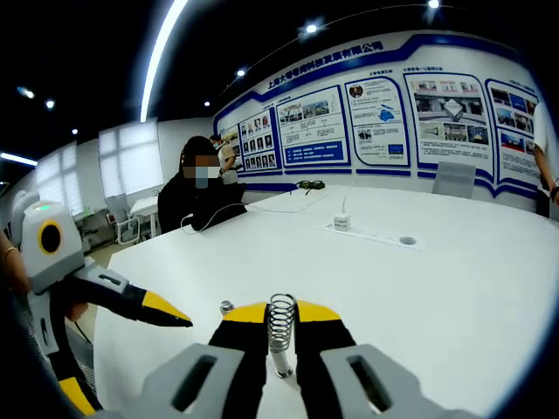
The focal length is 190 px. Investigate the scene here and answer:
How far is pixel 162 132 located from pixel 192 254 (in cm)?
484.8

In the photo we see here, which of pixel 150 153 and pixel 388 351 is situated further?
pixel 150 153

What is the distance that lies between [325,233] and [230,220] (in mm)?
370

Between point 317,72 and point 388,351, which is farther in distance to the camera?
point 317,72

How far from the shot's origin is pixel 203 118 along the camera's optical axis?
168.29 inches

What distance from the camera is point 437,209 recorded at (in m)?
0.49

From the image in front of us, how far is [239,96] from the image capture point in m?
3.24

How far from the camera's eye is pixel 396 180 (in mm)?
1770

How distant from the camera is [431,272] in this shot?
0.22m

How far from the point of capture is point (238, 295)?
0.26 meters

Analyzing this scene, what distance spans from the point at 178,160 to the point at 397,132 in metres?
4.70

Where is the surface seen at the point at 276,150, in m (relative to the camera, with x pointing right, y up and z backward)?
(-0.111, 1.112, -3.001)

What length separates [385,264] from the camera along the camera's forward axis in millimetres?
280

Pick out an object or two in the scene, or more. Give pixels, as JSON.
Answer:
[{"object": "steel spring", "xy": [281, 326]}]

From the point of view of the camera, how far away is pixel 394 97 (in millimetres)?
1415

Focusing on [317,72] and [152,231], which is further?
[317,72]

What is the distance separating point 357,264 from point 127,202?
4861mm

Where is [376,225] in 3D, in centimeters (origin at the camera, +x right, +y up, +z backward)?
(25.0, -2.7, -44.4)
